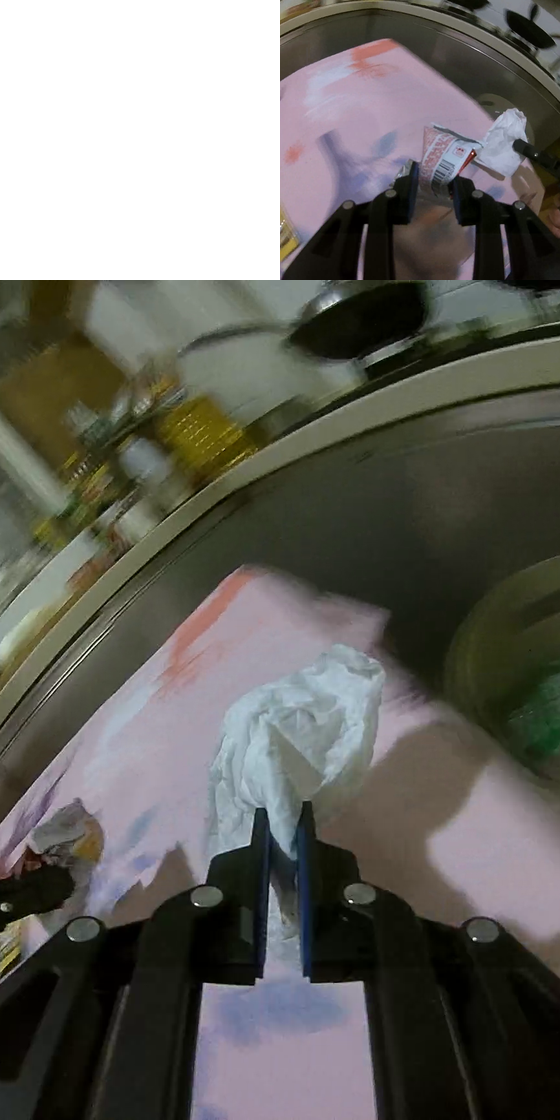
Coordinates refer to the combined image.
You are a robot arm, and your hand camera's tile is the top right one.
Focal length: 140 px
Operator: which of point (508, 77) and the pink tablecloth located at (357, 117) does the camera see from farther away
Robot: point (508, 77)
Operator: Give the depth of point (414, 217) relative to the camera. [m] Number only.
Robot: 0.147
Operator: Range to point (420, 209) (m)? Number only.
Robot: 0.154
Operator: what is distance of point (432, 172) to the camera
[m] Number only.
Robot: 0.113
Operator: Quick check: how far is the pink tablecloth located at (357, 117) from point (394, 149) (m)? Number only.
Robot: 0.075
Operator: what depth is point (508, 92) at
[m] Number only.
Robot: 0.466
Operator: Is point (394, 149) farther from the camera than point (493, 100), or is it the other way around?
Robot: point (493, 100)
